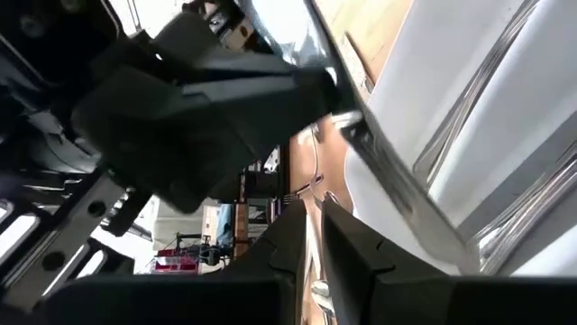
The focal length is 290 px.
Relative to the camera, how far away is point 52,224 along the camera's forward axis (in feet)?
0.347

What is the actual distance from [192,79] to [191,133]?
0.085ft

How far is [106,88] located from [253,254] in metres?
0.081

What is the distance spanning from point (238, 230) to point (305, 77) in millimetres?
1786

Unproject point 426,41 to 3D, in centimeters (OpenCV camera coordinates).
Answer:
(7.8, -6.7, 16.2)

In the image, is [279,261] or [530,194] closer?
[279,261]

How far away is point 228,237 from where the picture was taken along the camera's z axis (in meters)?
1.845

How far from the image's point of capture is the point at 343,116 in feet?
0.330

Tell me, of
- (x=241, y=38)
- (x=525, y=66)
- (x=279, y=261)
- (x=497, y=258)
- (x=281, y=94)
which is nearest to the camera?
(x=279, y=261)

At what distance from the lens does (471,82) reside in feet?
0.521

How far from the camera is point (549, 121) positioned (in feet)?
0.393

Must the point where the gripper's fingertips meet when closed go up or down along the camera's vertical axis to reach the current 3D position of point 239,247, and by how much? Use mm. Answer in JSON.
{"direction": "down", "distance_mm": 498}

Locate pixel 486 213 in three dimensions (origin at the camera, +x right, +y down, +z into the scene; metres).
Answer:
(0.098, 0.025, 0.144)

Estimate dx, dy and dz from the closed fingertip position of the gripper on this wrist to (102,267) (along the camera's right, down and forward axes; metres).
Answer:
(-0.084, 0.024, 0.007)

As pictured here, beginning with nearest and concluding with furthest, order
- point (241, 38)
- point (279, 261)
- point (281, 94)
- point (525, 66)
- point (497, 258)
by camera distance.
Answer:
1. point (279, 261)
2. point (281, 94)
3. point (525, 66)
4. point (497, 258)
5. point (241, 38)

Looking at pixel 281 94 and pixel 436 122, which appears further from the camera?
pixel 436 122

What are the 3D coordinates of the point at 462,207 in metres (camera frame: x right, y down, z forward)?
(0.095, 0.024, 0.159)

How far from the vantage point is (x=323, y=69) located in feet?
0.306

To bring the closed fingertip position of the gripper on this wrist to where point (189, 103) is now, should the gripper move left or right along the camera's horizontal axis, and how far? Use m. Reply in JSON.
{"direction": "left", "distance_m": 0.044}

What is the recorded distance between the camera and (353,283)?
0.072 m

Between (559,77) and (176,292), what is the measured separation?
0.502ft

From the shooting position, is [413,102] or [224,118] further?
[413,102]

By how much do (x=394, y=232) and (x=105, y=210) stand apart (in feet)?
0.530

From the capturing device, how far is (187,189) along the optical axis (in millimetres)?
121

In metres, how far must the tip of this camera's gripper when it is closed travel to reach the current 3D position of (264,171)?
0.490

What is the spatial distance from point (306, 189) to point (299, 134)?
0.110m

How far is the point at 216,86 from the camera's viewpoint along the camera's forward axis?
0.335 ft
